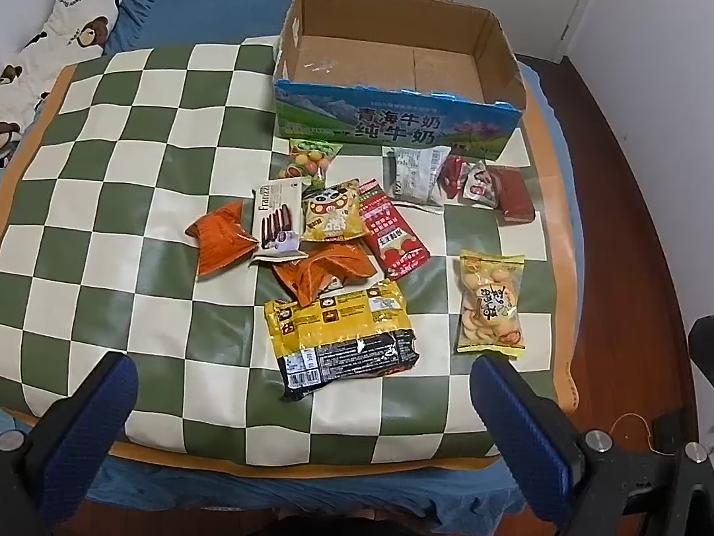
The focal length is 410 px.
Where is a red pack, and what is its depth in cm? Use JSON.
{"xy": [392, 241], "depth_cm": 49.3}
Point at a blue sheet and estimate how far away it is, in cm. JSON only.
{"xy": [455, 501], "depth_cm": 59.7}
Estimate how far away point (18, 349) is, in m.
0.43
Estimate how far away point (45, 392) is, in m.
0.42
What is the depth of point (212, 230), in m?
0.48
